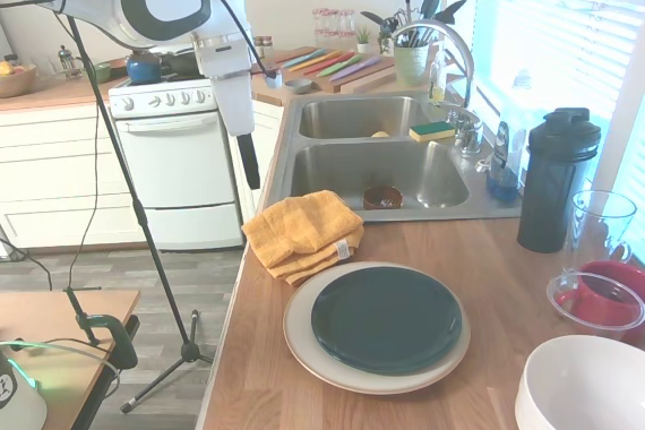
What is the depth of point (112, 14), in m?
0.57
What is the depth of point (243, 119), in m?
0.58
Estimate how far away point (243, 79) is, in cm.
57.2
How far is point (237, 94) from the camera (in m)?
0.57
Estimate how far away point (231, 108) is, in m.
0.58
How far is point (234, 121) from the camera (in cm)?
58.3
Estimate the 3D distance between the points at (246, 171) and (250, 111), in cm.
10.9
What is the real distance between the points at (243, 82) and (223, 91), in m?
0.03
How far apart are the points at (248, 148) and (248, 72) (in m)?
0.11
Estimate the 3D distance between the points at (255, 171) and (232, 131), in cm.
9.1
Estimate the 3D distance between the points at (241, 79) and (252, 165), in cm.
13.4
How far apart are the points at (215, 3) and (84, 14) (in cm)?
18.5
